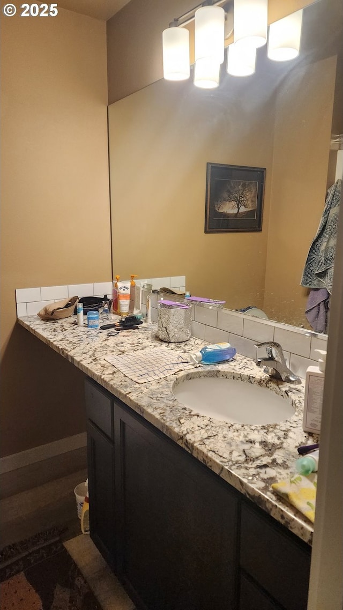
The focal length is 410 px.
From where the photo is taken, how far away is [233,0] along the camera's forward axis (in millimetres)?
1492

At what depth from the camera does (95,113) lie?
7.36 ft

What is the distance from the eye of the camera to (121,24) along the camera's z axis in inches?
82.6

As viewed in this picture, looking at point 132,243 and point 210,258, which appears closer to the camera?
point 210,258

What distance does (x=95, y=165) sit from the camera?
7.50ft

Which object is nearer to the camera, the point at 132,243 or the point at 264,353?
the point at 264,353

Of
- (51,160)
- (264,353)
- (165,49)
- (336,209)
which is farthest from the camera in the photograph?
(51,160)

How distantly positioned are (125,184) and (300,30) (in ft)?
3.94

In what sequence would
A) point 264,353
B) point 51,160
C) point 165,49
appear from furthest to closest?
1. point 51,160
2. point 165,49
3. point 264,353

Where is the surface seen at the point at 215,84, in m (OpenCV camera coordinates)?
(0.18, -0.90, 1.67)

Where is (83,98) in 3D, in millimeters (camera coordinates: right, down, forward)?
(-473, -1108, 2191)

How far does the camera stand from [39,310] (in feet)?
7.25

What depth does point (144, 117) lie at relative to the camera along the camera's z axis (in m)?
2.11

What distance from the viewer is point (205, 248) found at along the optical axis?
1827mm

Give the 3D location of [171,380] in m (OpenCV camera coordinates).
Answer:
(0.00, 0.25, 1.32)

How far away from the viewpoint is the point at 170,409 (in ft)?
3.65

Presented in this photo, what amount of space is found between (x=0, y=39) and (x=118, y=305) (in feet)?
4.52

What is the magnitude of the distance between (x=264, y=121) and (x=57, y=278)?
4.42ft

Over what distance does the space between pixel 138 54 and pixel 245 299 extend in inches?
54.3

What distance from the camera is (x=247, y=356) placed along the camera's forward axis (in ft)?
5.13

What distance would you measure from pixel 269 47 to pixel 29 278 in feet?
4.99

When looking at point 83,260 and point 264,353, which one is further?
point 83,260

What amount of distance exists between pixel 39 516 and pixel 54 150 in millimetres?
1825
